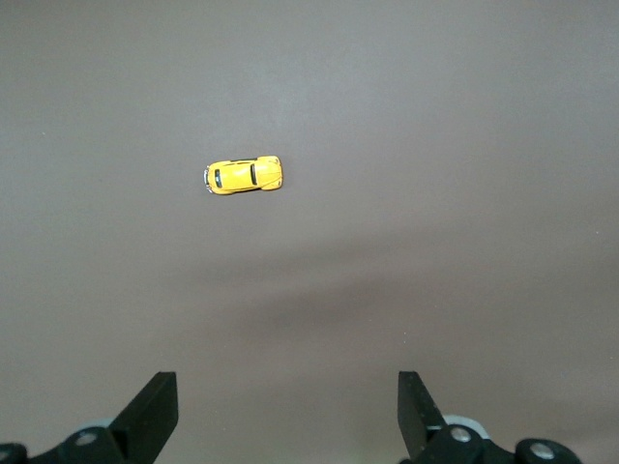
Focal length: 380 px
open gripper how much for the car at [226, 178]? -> about 4.4cm
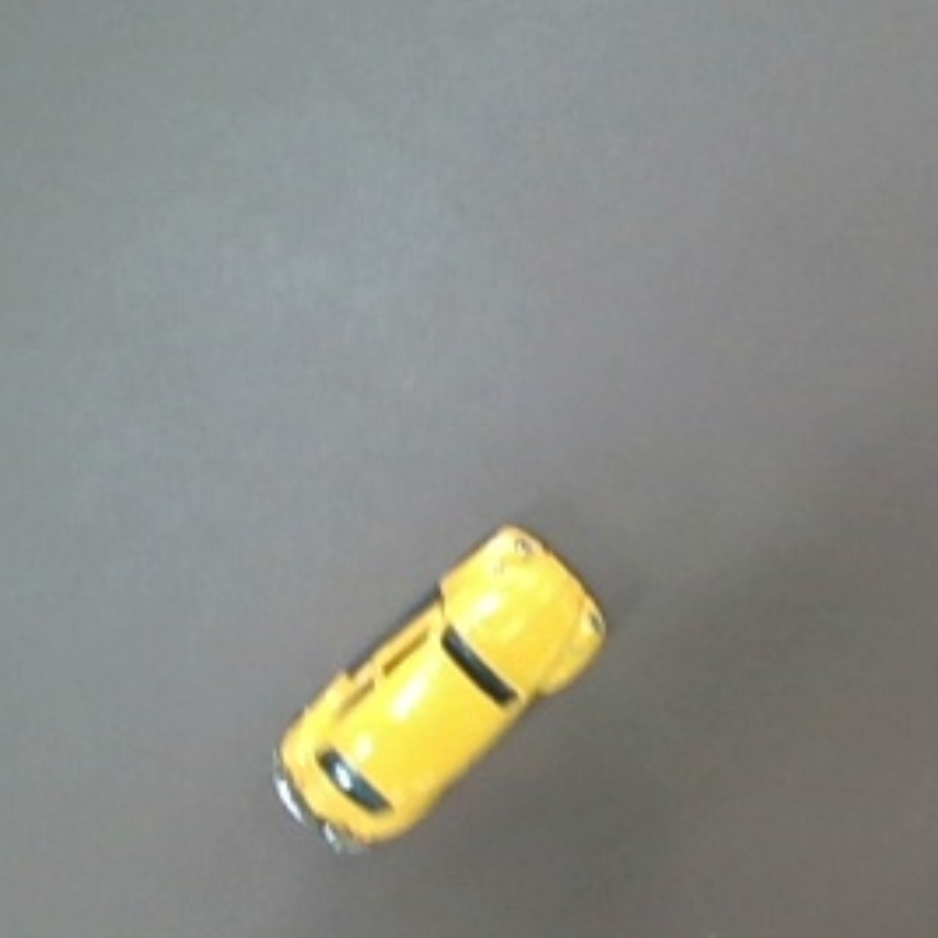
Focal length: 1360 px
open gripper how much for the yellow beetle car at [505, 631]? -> about 4.7cm
